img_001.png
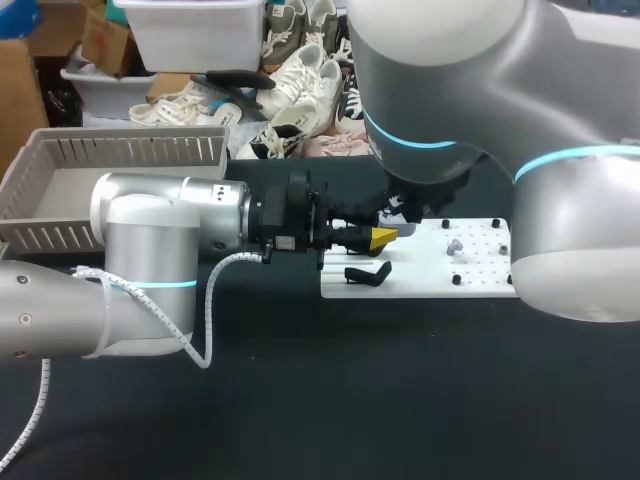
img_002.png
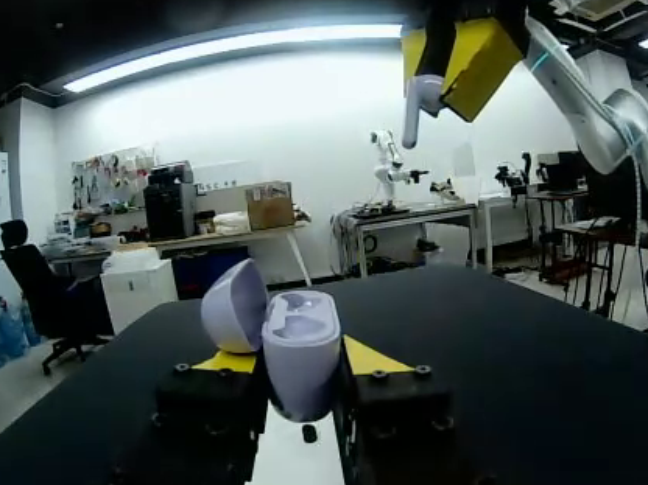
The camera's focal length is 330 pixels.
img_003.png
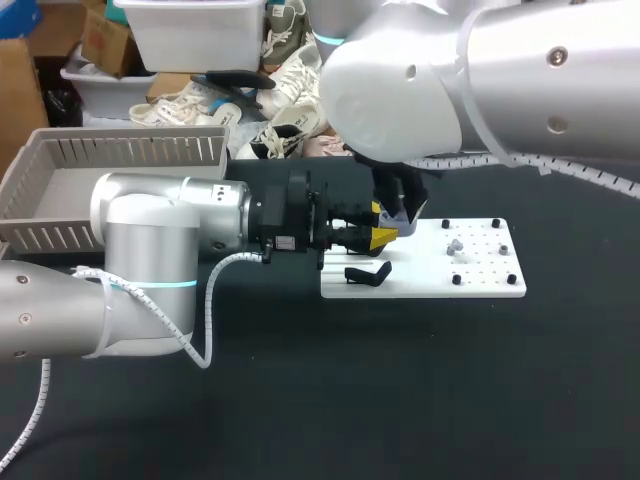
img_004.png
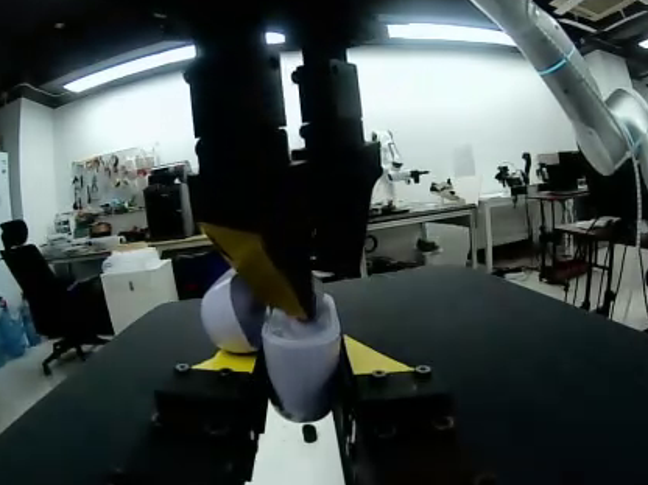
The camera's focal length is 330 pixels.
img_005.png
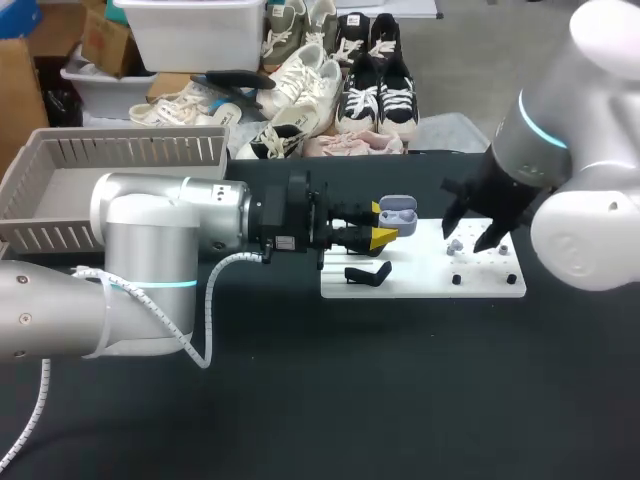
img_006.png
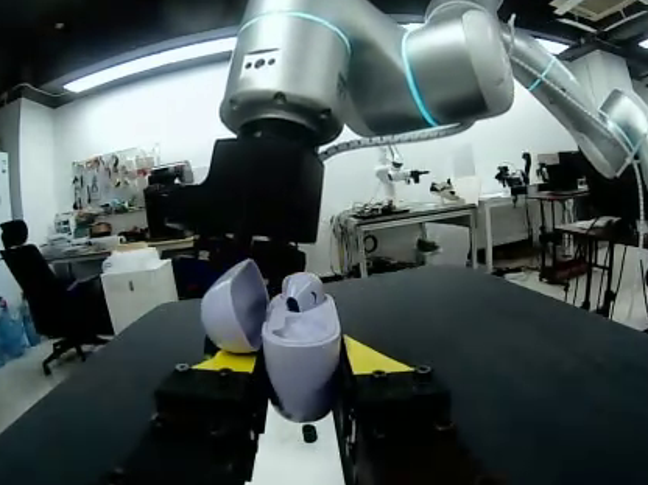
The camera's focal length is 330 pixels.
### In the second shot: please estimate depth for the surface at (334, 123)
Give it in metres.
Approximately 3.0 m.

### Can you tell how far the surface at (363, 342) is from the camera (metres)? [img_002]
Approximately 0.4 m.

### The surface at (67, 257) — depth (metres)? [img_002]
Approximately 2.3 m.

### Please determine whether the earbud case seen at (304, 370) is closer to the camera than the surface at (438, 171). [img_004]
Yes.

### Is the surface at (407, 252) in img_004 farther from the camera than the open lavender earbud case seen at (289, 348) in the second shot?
Yes.

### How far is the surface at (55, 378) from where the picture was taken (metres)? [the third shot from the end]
Approximately 1.5 m.

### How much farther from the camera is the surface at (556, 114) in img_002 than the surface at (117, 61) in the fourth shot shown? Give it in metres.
0.7 m.

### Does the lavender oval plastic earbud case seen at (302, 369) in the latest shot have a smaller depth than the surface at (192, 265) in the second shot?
Yes.

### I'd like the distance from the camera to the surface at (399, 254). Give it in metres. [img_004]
Approximately 3.2 m.

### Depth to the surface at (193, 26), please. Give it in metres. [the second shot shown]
Approximately 2.6 m.

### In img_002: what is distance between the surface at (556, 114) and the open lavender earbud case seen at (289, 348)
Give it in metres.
Approximately 4.5 m.

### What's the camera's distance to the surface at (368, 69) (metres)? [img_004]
Approximately 3.0 m.

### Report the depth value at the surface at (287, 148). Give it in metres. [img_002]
Approximately 3.0 m.

